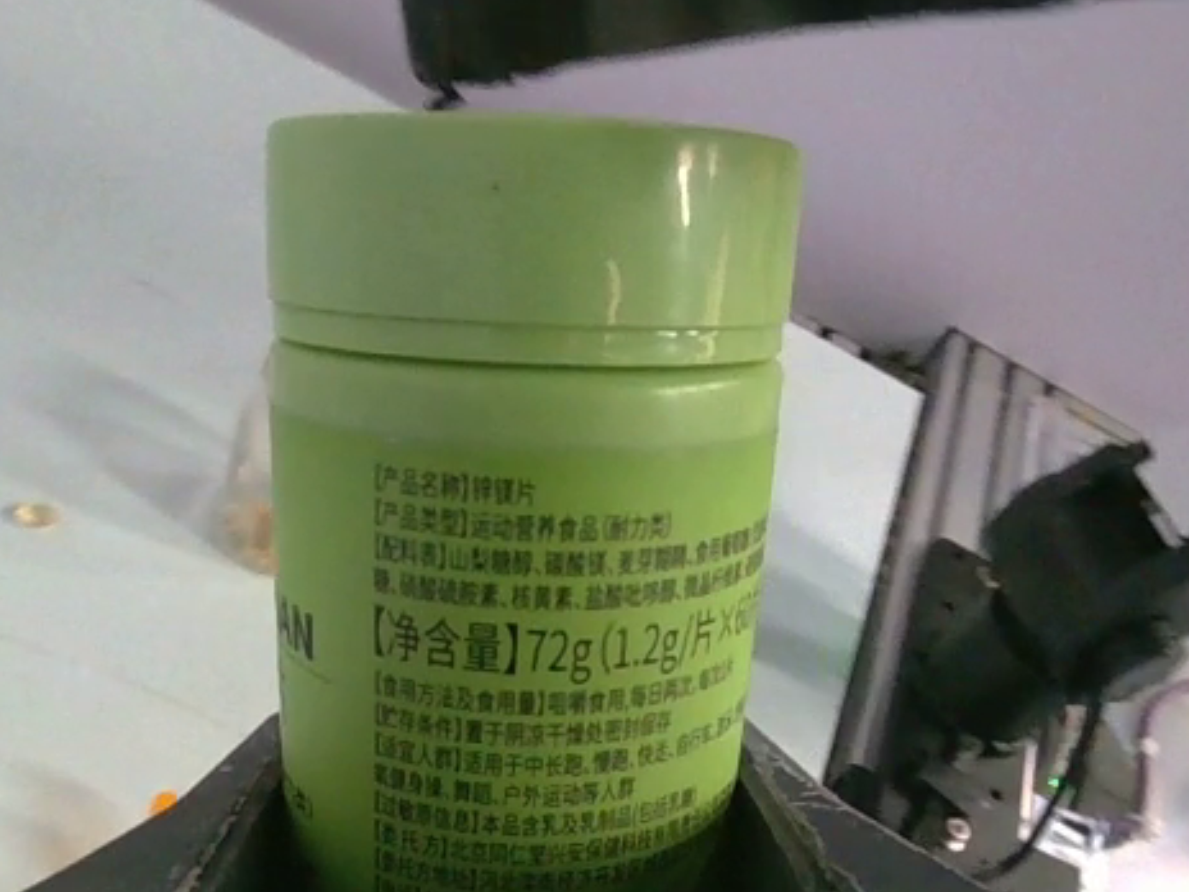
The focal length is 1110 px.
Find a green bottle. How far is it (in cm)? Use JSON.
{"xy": [529, 265], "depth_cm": 8.5}
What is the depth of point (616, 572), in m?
0.095
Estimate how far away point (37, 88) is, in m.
0.591
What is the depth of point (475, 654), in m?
0.096
